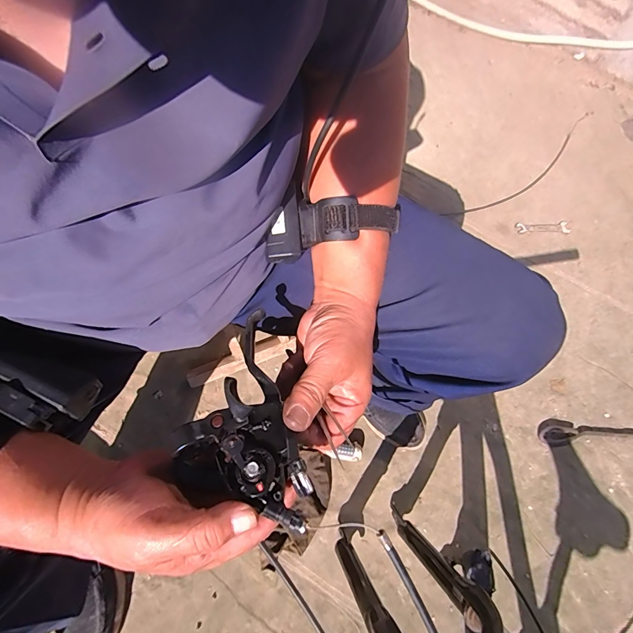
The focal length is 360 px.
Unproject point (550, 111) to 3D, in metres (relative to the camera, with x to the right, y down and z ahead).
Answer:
(0.749, -0.655, 1.138)

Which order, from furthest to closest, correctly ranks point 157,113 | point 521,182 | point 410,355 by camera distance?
point 521,182 → point 410,355 → point 157,113

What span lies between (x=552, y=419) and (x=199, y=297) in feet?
2.607

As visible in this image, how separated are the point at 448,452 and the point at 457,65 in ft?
4.065

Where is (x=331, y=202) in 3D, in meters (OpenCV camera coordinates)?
(0.013, -0.095, 0.298)

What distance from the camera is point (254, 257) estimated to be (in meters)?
0.323

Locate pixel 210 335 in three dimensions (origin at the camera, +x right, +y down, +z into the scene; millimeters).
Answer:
(-99, 17, 333)

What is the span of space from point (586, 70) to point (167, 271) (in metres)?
1.627

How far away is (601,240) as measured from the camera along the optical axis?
94.1 centimetres

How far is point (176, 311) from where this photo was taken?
0.297 m

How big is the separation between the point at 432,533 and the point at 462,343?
537 mm

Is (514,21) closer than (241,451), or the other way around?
(241,451)

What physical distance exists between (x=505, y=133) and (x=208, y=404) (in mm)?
1168

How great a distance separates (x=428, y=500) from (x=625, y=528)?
0.383m

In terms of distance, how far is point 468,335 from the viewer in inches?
12.35

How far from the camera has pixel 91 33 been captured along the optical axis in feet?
0.386

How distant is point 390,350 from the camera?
363mm

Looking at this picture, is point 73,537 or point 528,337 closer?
point 73,537

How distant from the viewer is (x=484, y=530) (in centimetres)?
68.2

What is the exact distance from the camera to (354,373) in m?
0.280

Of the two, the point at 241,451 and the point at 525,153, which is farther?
the point at 525,153

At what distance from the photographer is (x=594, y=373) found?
80.4 centimetres

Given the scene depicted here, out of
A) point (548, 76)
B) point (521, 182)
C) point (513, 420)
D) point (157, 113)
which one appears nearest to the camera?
point (157, 113)
